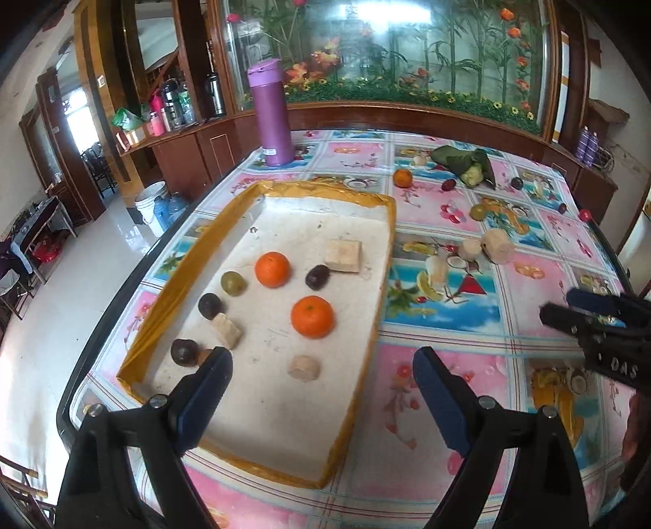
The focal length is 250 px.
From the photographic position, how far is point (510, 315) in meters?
0.199

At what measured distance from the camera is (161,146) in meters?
1.168

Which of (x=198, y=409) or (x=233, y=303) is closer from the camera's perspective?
(x=198, y=409)

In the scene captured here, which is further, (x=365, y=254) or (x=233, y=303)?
(x=365, y=254)

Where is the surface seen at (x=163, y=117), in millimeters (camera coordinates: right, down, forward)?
(-1050, -1082, 1150)

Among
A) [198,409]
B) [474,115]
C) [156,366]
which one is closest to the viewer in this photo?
[198,409]

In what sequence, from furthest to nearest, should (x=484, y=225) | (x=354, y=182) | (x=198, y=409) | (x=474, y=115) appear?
(x=474, y=115)
(x=354, y=182)
(x=484, y=225)
(x=198, y=409)

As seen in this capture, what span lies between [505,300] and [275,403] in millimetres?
243

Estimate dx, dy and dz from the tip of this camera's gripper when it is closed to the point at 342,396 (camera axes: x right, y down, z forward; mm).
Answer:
(16, 52, 43)

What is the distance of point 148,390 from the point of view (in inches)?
6.97

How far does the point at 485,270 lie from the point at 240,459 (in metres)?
0.290

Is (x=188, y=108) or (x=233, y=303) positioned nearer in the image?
(x=233, y=303)

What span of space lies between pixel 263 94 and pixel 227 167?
1153mm

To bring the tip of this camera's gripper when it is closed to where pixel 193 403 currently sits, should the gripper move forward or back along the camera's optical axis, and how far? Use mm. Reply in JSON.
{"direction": "back", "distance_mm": 62}

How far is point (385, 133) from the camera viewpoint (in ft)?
1.613

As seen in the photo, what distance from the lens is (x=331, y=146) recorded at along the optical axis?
489mm

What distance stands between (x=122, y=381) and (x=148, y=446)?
0.511ft

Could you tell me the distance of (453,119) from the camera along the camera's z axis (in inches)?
35.21

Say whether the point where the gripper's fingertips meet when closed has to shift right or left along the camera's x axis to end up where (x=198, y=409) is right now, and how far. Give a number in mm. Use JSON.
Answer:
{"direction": "left", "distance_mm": 42}

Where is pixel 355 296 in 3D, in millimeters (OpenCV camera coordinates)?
(32, 15, 232)

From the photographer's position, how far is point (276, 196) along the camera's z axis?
313 millimetres

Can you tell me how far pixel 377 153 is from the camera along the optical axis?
0.454 meters

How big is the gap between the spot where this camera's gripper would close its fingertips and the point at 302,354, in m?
0.075

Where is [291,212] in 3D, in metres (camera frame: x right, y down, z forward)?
(-0.040, -0.090, 0.323)

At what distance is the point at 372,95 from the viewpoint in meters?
0.982

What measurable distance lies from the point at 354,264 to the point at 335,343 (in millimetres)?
76

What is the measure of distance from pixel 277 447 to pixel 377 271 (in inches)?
7.30
